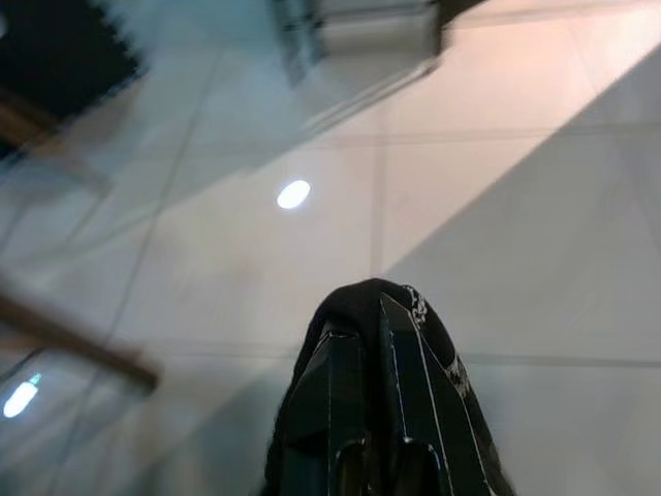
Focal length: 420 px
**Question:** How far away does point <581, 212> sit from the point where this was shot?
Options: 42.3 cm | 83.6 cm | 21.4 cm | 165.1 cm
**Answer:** 83.6 cm

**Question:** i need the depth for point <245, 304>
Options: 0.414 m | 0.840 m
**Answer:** 0.840 m

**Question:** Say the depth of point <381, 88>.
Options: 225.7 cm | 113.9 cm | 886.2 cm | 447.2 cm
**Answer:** 113.9 cm

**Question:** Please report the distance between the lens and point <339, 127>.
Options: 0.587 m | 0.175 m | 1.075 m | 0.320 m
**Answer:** 1.075 m

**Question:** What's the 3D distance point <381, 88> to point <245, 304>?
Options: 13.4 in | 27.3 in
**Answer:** 27.3 in

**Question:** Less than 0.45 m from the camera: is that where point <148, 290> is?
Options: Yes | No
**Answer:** No

